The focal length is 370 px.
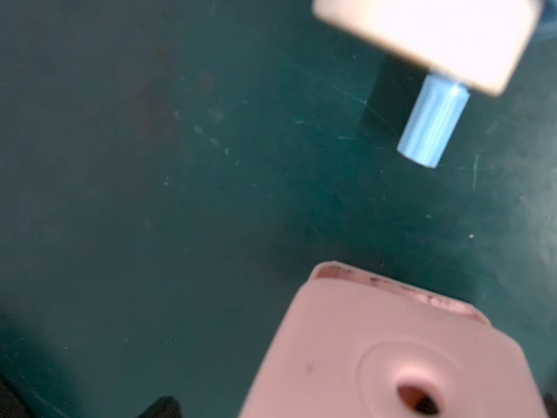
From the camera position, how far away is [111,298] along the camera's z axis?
0.515 feet

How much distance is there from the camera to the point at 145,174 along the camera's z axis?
13.6cm

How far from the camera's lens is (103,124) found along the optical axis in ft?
0.443

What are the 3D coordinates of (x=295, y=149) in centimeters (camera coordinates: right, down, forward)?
(0.6, -1.7, 11.6)

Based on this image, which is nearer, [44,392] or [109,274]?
[109,274]

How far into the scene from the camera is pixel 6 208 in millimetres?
159

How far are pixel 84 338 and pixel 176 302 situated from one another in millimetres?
46

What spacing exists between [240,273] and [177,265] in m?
0.023

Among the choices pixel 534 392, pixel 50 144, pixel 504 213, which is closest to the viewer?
pixel 534 392

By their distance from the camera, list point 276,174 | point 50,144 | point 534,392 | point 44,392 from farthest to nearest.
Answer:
point 44,392, point 50,144, point 276,174, point 534,392

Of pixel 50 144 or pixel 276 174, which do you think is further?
pixel 50 144

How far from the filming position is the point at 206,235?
0.135 meters

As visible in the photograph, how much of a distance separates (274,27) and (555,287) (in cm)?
11.0

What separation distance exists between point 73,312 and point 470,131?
15.8cm

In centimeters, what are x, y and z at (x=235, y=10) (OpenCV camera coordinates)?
(-1.1, -5.2, 11.0)

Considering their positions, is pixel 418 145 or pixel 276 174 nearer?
pixel 418 145

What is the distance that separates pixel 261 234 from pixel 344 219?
0.093 ft

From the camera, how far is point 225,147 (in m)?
0.123

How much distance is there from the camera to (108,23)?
12.4 cm

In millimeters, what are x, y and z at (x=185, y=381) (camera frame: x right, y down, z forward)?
(-34, 63, 158)

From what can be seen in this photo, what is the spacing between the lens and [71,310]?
165mm

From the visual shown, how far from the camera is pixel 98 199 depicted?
0.145 meters
